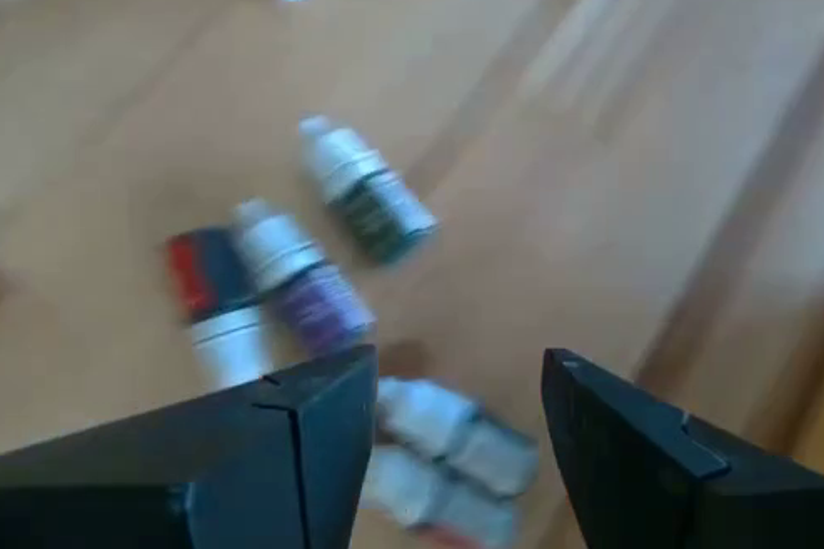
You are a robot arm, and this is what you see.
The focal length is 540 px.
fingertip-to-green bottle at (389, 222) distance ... 0.058 metres.
